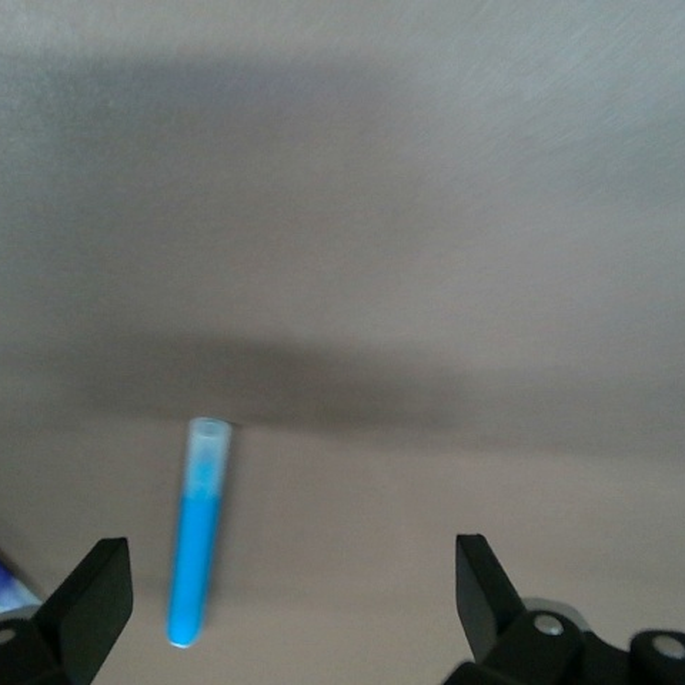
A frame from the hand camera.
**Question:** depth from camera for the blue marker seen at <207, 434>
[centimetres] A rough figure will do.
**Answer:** 23 centimetres.

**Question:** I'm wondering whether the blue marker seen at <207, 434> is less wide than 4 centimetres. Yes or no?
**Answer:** Yes.

